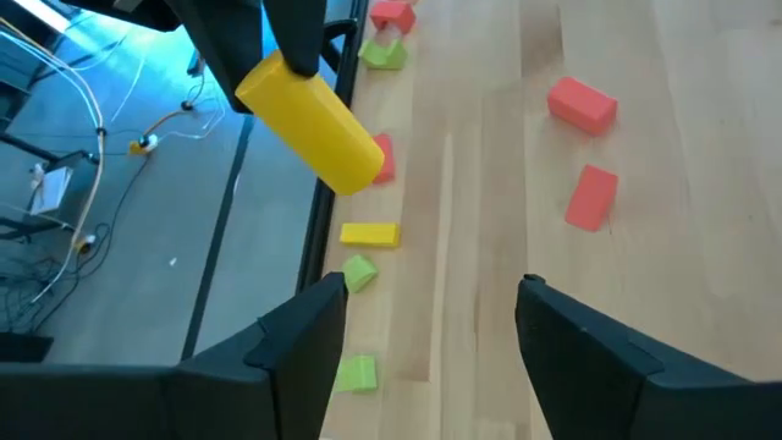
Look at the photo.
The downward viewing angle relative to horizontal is 54°.
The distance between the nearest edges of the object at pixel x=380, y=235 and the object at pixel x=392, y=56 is 24 centimetres.
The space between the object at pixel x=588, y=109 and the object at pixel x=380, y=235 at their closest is 20 centimetres.
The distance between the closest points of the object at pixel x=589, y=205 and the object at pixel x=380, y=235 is 17 centimetres.
